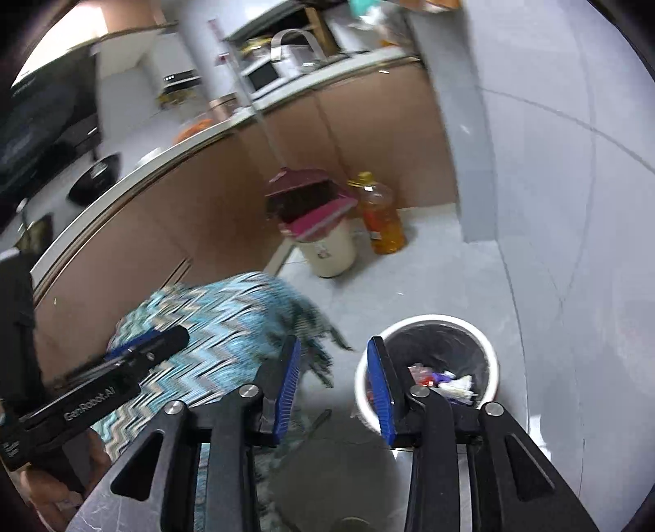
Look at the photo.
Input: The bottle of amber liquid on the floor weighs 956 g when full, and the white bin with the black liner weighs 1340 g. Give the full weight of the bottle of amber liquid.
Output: 956 g
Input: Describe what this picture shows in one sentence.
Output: A wide-angle view of a kitchen with brown cabinets along a curved-looking counter, a gripper's open jaws in the foreground, and items including a lined bin, a dustpan and a bottle of amber liquid on the grey floor.
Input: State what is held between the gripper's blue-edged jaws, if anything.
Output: Nothing, the jaws are open
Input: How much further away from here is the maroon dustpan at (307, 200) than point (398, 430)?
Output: About 0.879 meters
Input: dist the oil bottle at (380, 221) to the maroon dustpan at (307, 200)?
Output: About 0.300 meters
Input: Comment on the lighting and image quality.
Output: Bright indoor light, strong fisheye distortion
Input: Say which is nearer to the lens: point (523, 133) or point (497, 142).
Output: Point (523, 133)
